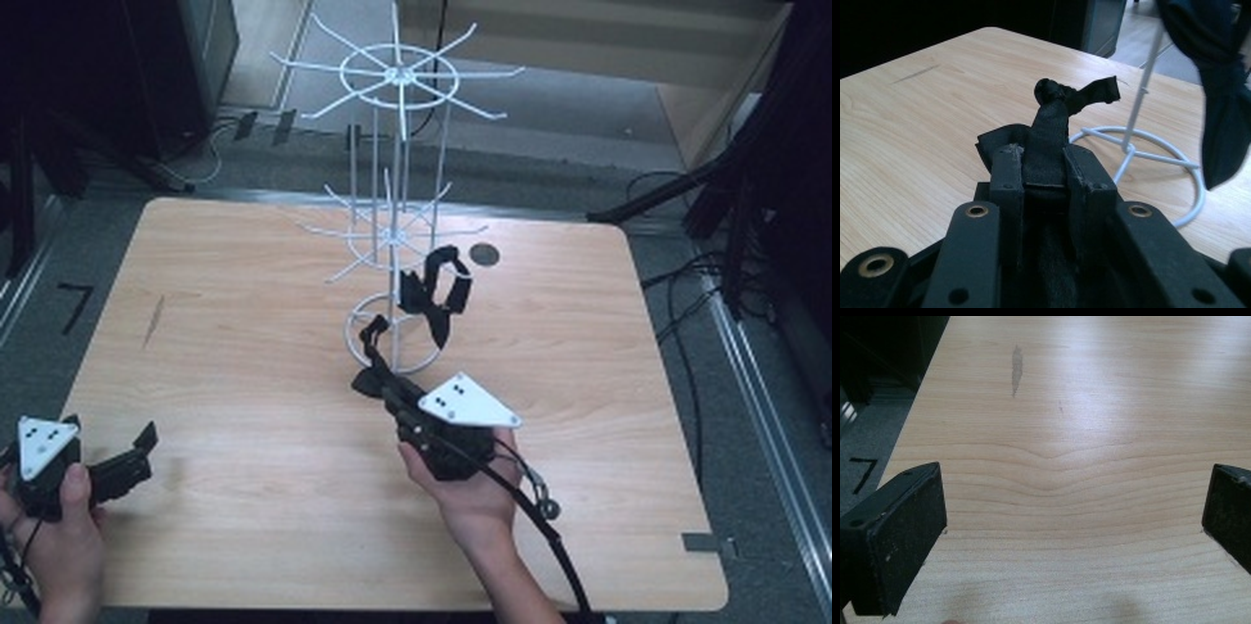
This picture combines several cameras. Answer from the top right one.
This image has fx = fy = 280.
The rack at (1128, 147) is less than 11 cm from camera, true?
no
How far away does the spot at (950, 42) sit from the point where this was shot?
50.9 cm
Which of the spot at (886, 54) and the spot at (866, 186) is the camera farther from?
the spot at (886, 54)
How far does the camera sit from the spot at (1228, 221)?
24.7 cm
Estimate the camera's range to the spot at (1133, 40).
245.4 cm
